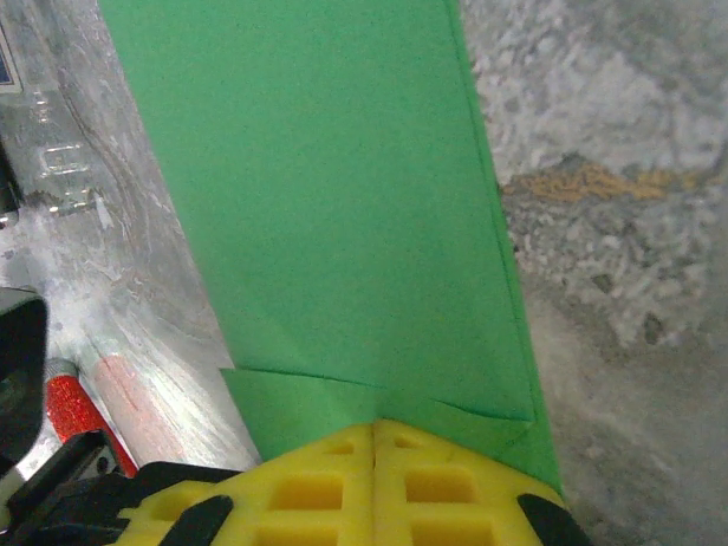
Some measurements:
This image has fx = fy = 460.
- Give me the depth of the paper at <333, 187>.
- 79 mm.
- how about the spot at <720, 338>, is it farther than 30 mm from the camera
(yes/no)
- yes
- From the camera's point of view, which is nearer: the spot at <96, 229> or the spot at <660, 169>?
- The closer one is the spot at <660, 169>.
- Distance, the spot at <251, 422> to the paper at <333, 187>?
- Somewhere around 101 mm.
